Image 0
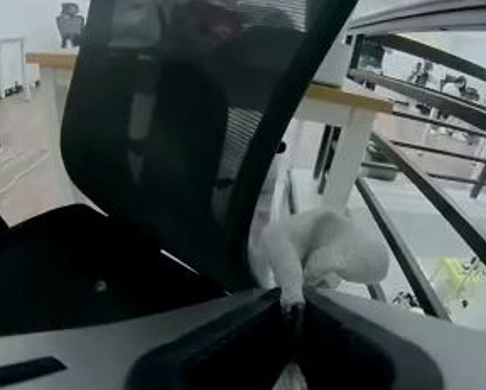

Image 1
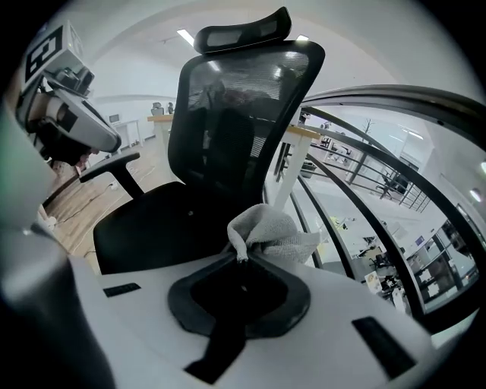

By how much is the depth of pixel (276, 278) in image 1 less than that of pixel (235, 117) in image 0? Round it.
21 centimeters
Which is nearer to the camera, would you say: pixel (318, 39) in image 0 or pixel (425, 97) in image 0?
pixel (318, 39) in image 0
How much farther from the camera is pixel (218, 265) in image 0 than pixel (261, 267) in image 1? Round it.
27 centimeters
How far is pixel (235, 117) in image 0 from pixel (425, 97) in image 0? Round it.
~46 centimeters
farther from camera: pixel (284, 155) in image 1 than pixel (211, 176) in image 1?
yep
